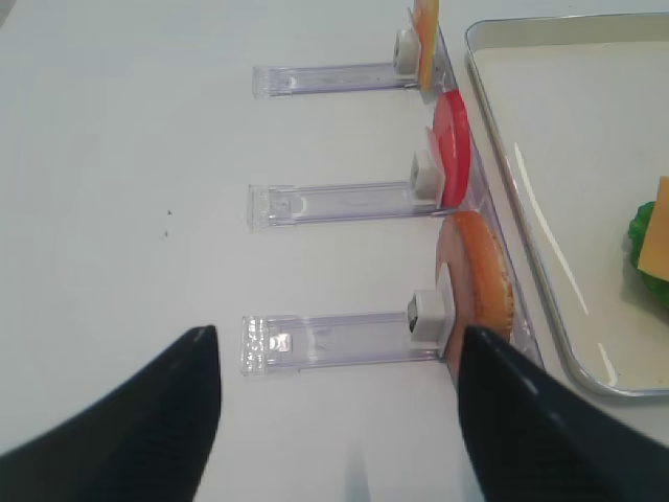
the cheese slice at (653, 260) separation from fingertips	271 mm.
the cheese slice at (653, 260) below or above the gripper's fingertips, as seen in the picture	Above.
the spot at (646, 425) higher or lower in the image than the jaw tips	Lower.
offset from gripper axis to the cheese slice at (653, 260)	Right 194 mm, then down 63 mm.
